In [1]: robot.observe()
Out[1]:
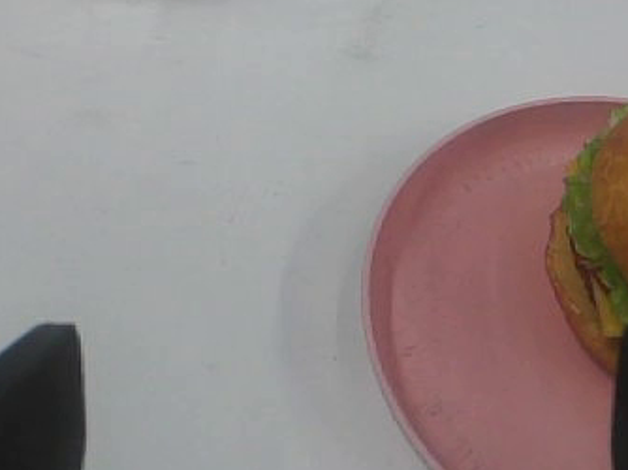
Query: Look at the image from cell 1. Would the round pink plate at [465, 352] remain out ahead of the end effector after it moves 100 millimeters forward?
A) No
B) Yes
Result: B) Yes
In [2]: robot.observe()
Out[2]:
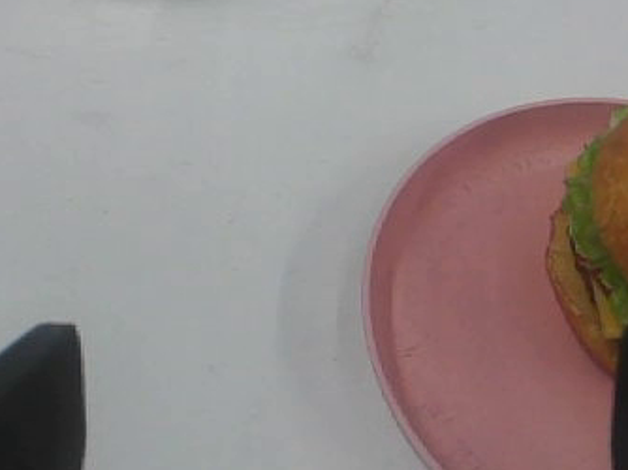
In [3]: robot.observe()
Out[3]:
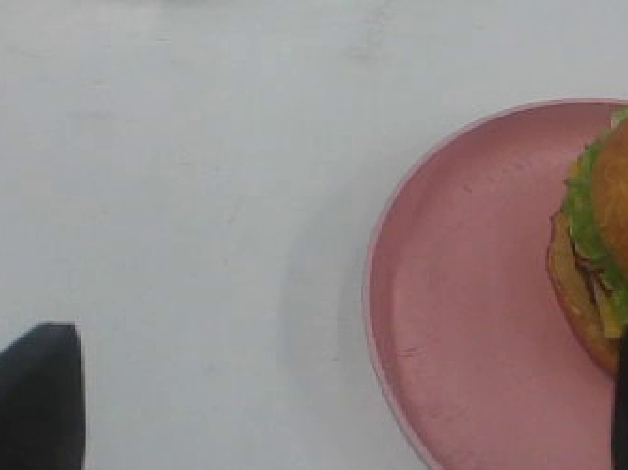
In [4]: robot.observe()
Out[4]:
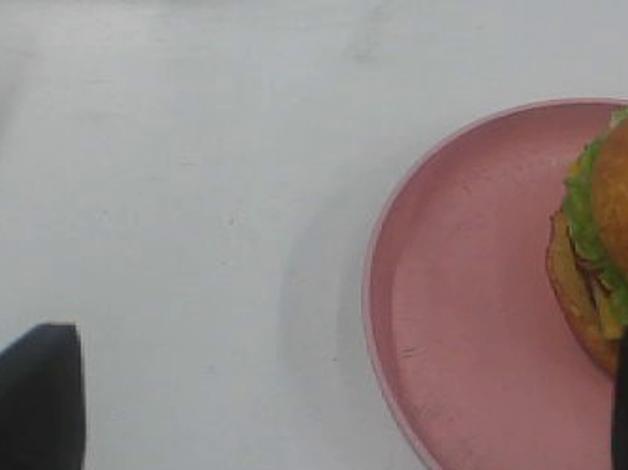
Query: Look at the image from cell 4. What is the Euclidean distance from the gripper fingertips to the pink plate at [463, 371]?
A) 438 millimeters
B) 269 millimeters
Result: B) 269 millimeters
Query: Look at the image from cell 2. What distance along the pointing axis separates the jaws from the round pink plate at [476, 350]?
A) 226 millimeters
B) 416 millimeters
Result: A) 226 millimeters
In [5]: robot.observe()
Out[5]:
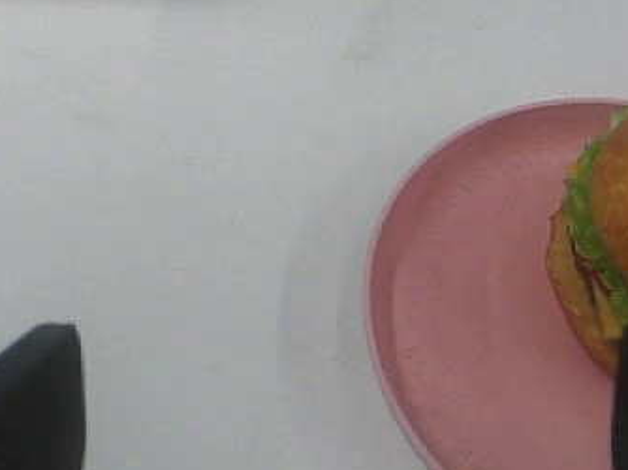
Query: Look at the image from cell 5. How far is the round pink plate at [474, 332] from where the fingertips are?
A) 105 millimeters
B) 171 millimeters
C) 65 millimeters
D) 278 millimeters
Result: D) 278 millimeters
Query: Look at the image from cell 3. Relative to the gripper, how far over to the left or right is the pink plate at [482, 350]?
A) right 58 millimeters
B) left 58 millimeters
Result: A) right 58 millimeters
